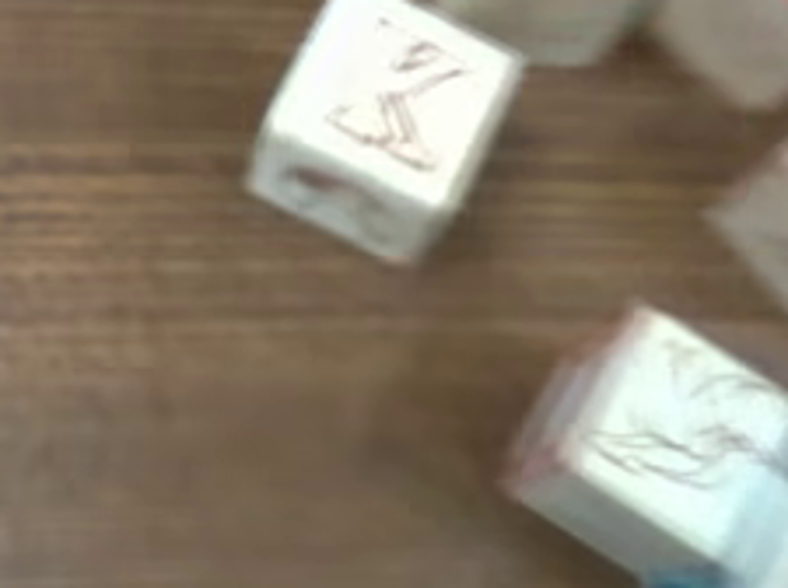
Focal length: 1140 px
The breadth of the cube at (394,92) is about 32 millimeters.
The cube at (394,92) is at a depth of 171 millimeters.
